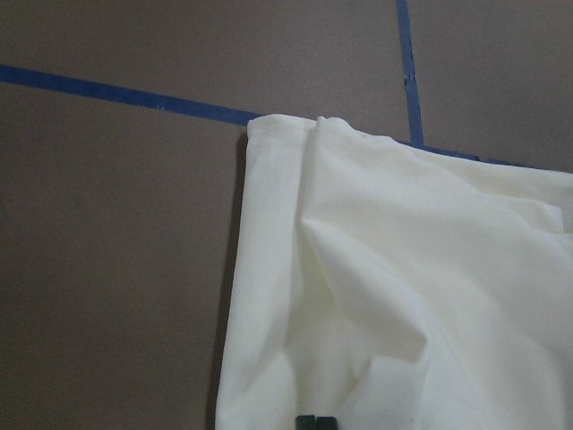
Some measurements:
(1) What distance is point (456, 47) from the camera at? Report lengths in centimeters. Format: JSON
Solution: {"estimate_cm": 32.6}
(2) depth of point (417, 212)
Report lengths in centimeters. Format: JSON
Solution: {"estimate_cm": 24.3}
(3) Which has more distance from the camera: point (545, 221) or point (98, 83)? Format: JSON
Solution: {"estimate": "point (545, 221)"}
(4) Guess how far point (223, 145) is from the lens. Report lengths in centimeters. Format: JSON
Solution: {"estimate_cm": 23.8}
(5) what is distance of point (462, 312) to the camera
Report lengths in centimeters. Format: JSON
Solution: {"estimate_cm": 23.9}
